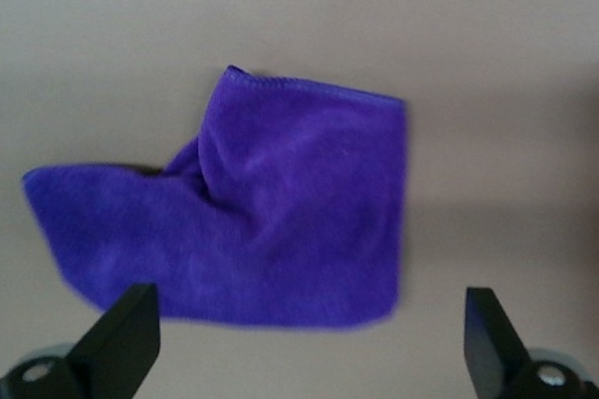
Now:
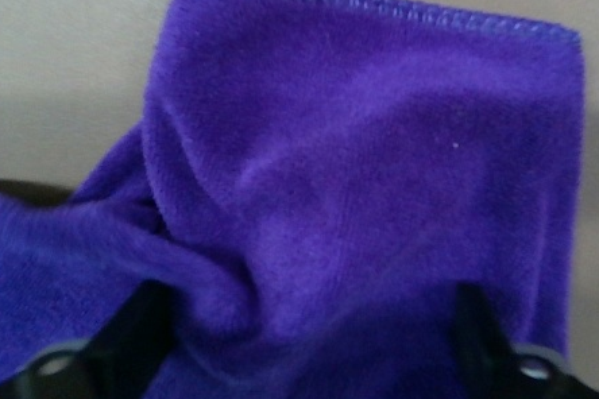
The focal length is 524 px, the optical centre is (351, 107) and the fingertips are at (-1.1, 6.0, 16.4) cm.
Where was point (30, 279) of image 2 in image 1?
[139, 215]
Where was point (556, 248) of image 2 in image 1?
[393, 199]
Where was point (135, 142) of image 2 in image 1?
[194, 147]
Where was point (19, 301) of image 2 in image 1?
[133, 225]
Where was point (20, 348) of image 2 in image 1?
[135, 248]
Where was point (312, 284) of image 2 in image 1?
[280, 215]
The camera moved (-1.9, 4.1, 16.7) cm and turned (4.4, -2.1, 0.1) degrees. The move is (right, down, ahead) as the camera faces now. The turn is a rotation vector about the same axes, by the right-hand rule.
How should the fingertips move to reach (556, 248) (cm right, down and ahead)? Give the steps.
Match in image 1: (393, 199)
Lens distortion: small
With the camera's turn undone = (393, 199) rotated by (-4.4, 2.1, -0.1) degrees = (413, 241)
Shift in x = 413 - 556 = -143 px
Pixels from centre = 413 - 351 = 62 px
Depth = (focal length × move right - pixels from centre × move ahead) / shift = (524 × (-1.9) - 62 × 16.7) / (-143) = (-995.6 - 1035.4) / (-143) = -2031 / (-143) = 14.2 cm
Right of the camera = (x - centre x) × depth / focal length = (556 - 351) × 14.2 / 524 = 5.6 cm
Down from the camera = (y - centre y) × depth / focal length = (248 - 107) × 14.2 / 524 = 3.8 cm
Offset = (right, down, depth) - fingertips = (5.6, 3.8, 14.2) - (-1.1, 6.0, 16.4) = (6.7, -2.2, -2.2) cm
Between the fingers? no
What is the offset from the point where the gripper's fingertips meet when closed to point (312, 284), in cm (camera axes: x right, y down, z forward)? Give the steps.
Match in image 1: (280, 215)
Lens distortion: small
With the camera's turn undone = (280, 215) rotated by (-4.4, 2.1, -0.1) degrees = (299, 257)
Shift in y = 257 - 284 = -27 px
Pixels from centre = 257 - 107 = 150 px
Depth = (focal length × move down - pixels from centre × move ahead) / shift = (524 × 4.1 - 150 × 16.7) / (-27) = (2148.4 - 2505) / (-27) = -356.6 / (-27) = 13.2 cm
Right of the camera = (x - centre x) × depth / focal length = (312 - 351) × 13.2 / 524 = -1.0 cm
Down from the camera = (y - centre y) × depth / focal length = (284 - 107) × 13.2 / 524 = 4.5 cm
Offset = (right, down, depth) - fingertips = (-1.0, 4.5, 13.2) - (-1.1, 6.0, 16.4) = (0.1, -1.5, -3.2) cm
Between the fingers? no
